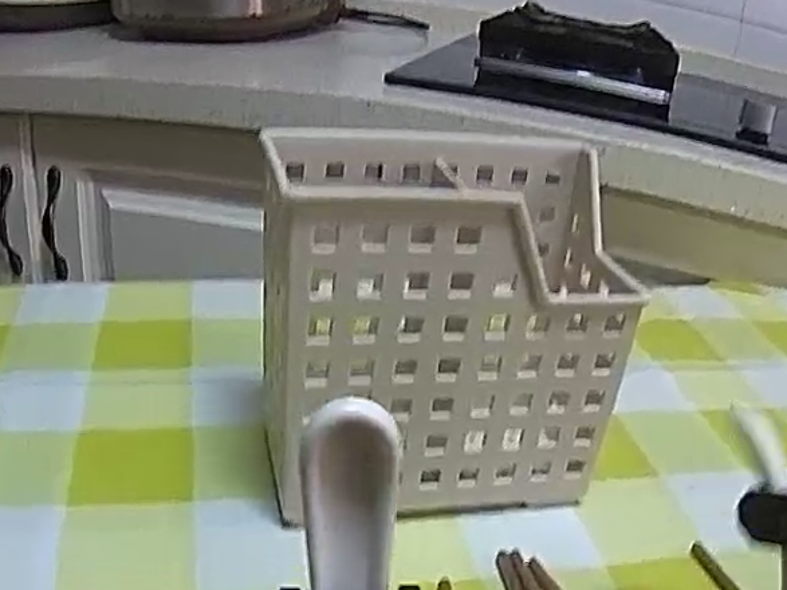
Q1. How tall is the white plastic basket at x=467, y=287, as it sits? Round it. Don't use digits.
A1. Fifteen centimetres.

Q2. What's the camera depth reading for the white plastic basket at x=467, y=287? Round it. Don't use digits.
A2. Thirty centimetres.

